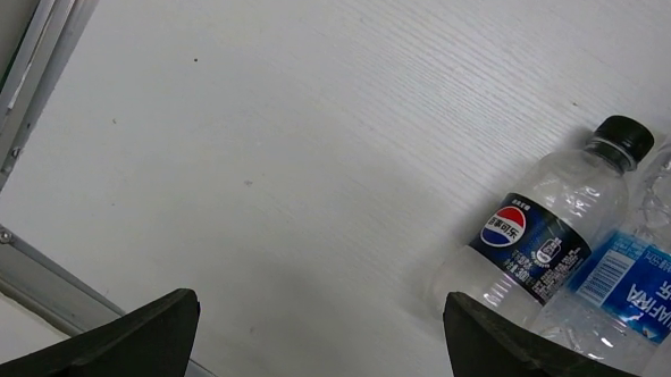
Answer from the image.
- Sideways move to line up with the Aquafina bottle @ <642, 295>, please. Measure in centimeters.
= right 16.7
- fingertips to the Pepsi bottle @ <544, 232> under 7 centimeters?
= No.
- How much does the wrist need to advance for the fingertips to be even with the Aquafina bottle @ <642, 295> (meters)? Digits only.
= 0.049
